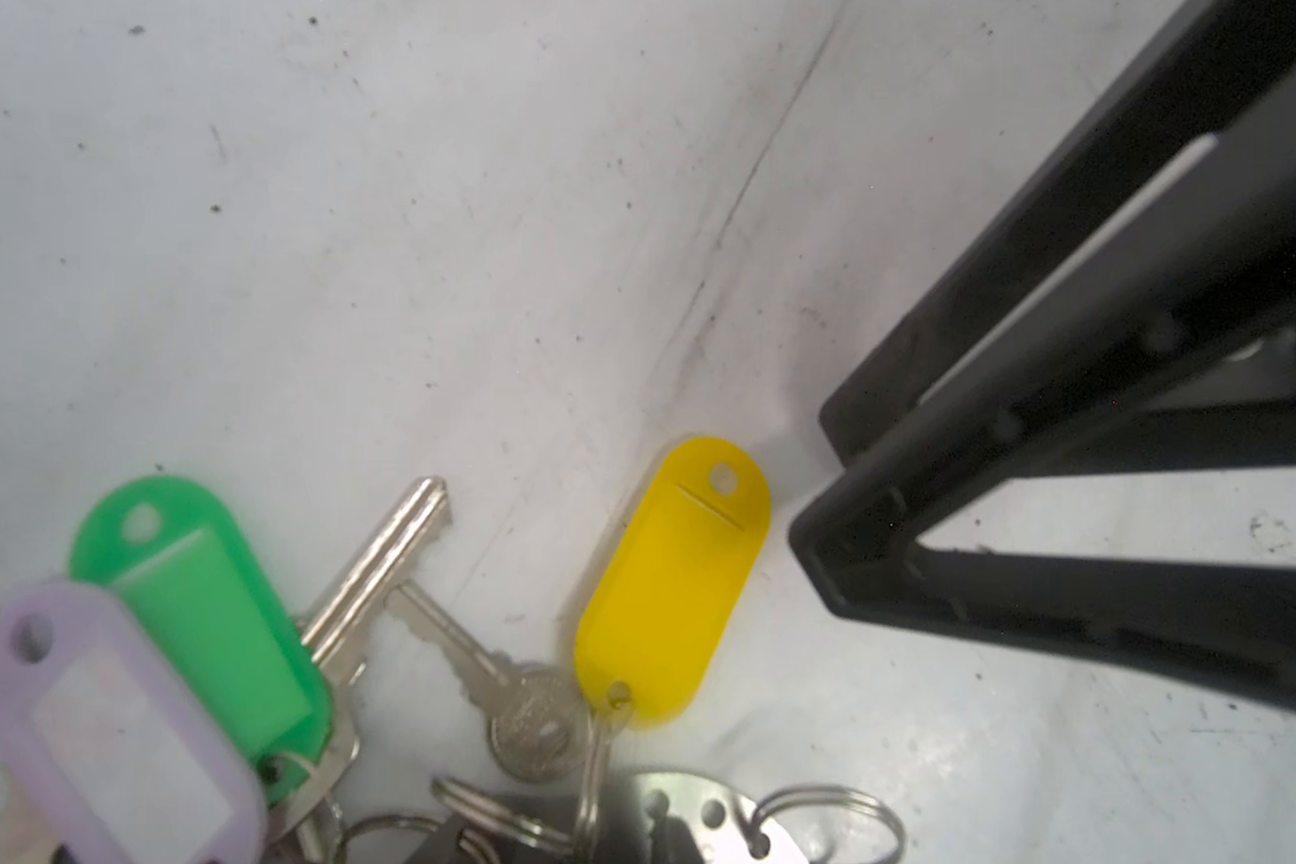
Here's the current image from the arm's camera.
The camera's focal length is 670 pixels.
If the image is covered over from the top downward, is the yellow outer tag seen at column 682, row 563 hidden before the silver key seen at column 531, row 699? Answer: yes
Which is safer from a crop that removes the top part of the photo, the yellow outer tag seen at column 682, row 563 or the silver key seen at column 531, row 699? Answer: the silver key
